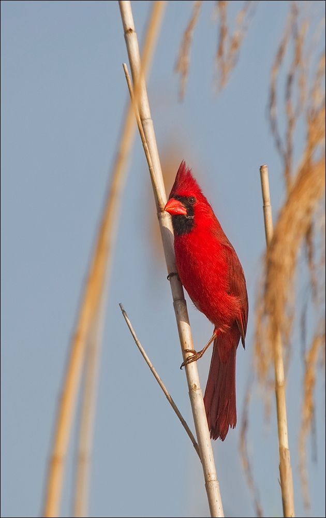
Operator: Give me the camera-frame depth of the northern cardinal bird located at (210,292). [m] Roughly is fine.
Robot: 0.68
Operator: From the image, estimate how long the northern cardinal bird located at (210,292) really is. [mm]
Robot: 205
